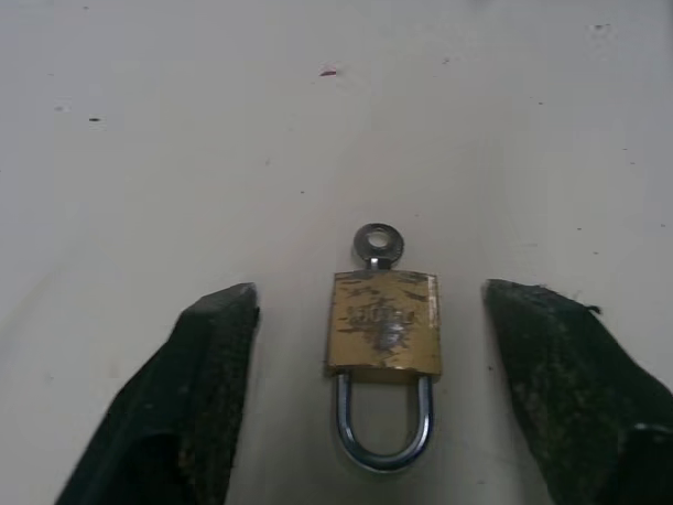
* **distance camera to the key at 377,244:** 10.9 centimetres
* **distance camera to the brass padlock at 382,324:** 9.1 centimetres
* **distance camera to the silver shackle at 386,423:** 9.0 centimetres
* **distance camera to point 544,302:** 8.3 centimetres
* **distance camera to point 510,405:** 9.1 centimetres
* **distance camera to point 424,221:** 11.6 centimetres
